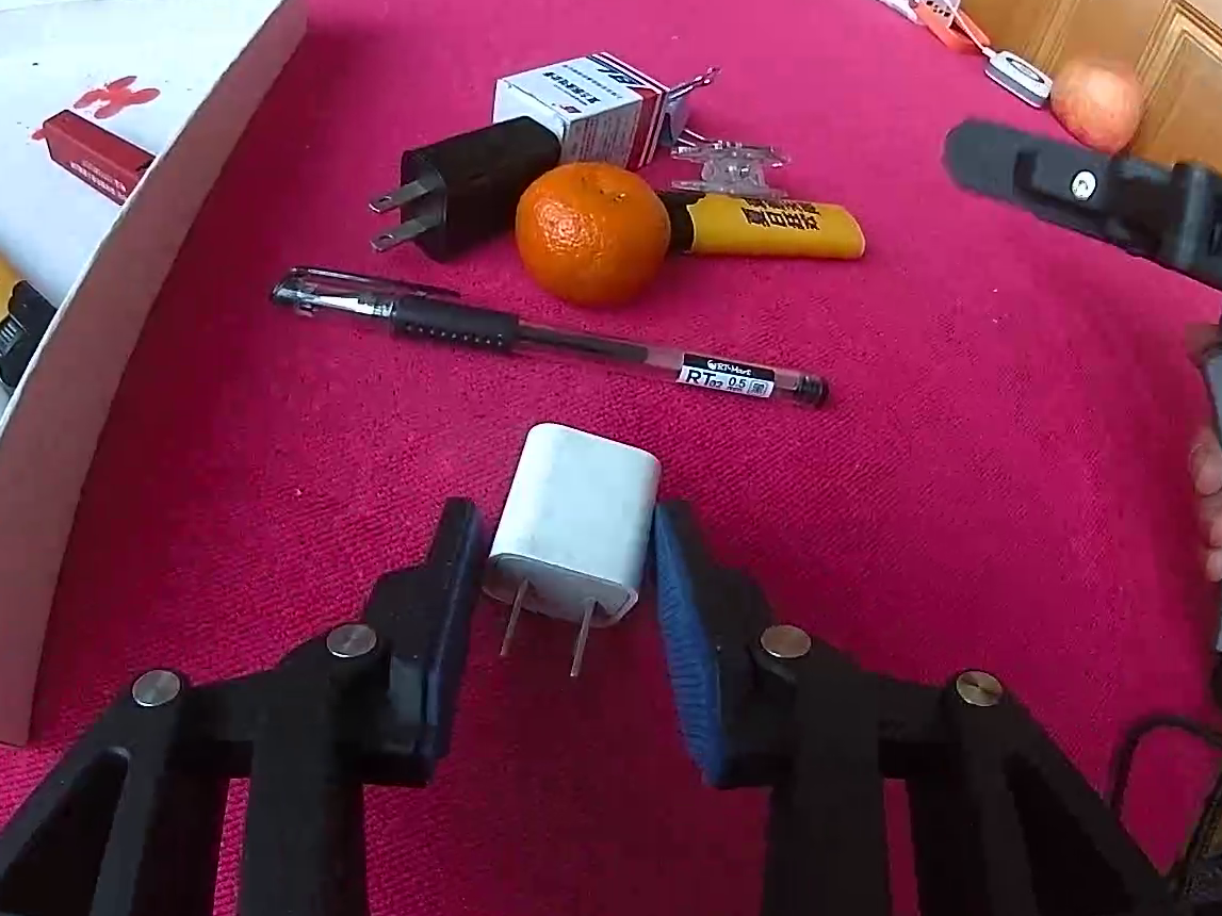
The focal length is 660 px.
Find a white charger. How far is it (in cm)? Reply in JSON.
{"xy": [571, 519], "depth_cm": 11.5}
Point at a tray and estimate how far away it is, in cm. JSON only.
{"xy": [186, 135], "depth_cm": 14.3}
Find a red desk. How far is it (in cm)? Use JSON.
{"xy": [943, 412], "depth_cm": 17.7}
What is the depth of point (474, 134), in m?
0.175
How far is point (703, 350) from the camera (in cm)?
17.4
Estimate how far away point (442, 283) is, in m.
0.174
